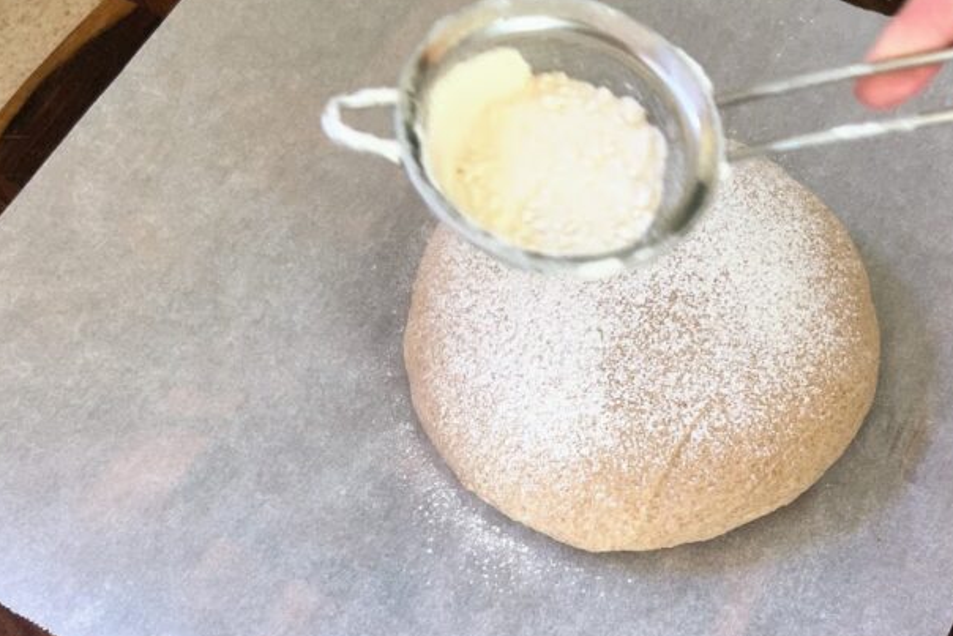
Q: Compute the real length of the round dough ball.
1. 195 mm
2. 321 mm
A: 1
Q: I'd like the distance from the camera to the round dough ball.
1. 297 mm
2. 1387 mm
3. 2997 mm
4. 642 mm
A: 4
